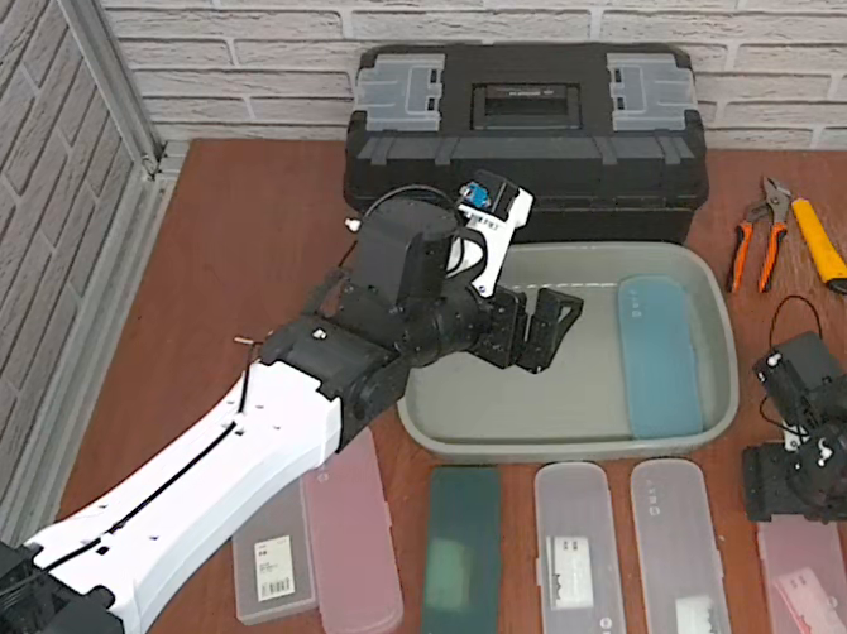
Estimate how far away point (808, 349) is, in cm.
76.3
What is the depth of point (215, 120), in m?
1.240
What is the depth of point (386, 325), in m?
0.625
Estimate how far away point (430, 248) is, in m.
0.630
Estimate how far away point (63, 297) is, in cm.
106.8
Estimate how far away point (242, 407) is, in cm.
54.1
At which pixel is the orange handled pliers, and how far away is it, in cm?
(773, 209), 116.6 cm
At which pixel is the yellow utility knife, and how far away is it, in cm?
(832, 268), 109.7 cm
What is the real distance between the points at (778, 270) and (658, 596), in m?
0.429
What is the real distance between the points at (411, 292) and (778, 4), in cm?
67.3
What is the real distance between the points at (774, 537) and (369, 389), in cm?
49.3
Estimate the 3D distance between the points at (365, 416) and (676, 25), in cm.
70.8
